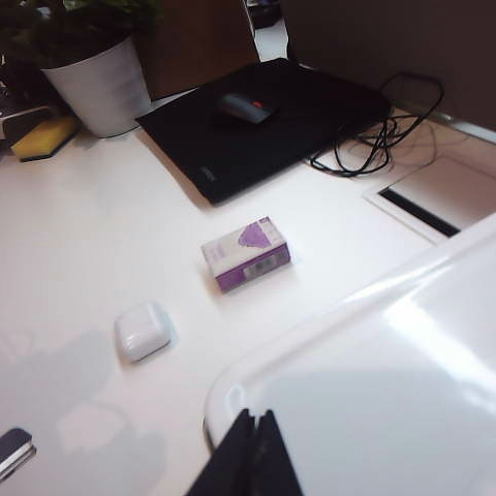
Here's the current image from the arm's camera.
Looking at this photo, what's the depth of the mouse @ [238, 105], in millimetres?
673
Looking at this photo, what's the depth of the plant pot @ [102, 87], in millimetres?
795
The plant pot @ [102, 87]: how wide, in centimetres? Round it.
13
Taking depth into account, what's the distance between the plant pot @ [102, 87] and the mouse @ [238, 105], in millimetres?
281
